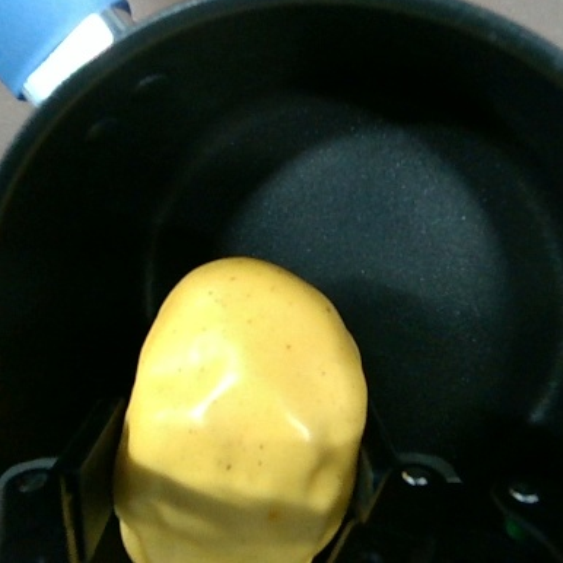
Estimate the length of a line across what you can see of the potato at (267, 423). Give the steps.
Actual size: about 5.5 cm
Opposite edges: (131, 399), (360, 440)
Size in pixels = sqrt((360 - 131)^2 + (440 - 399)^2) = 233 px
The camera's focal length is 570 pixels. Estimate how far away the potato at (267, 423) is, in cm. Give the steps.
Distance = focal length * actual size / size in pixels = 570 * 5.5 / 233 = 13.5 cm
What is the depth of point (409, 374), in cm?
19.5
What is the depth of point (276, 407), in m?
0.12
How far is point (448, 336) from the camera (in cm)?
19.1
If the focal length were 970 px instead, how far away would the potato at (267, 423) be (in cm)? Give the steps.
Distance = focal length * actual size / size in pixels = 970 * 5.5 / 233 = 22.9 cm
